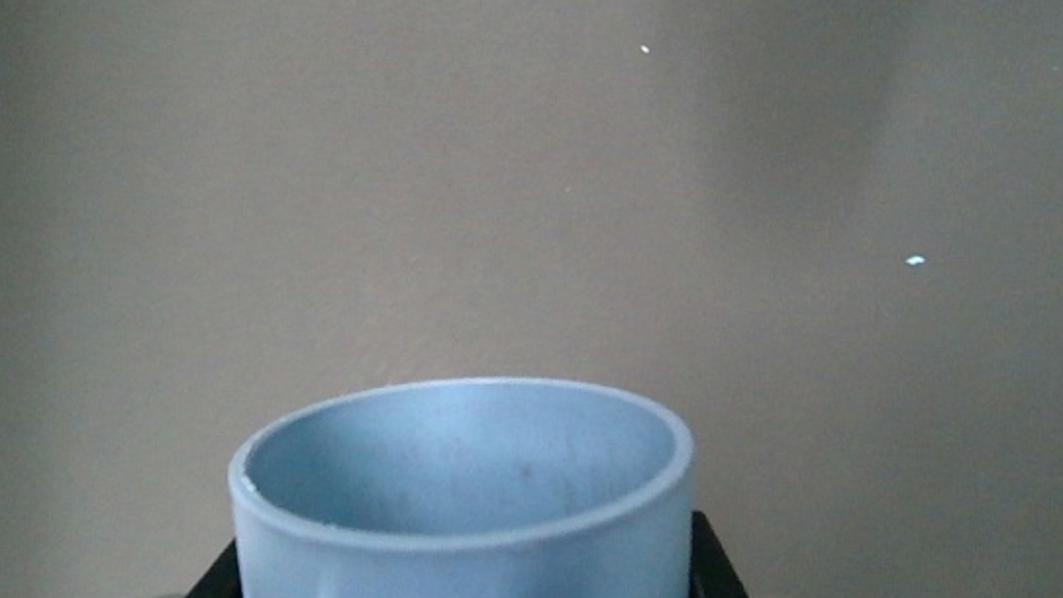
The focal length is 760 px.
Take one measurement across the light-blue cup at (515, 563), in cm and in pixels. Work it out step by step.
Physical size ≈ 7.0 cm
Opposite edges: (240, 563), (687, 563)
Apparent size = 687 - 240 = 447 px
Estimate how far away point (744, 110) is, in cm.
34.2
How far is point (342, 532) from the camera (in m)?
0.101
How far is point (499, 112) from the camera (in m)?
0.356
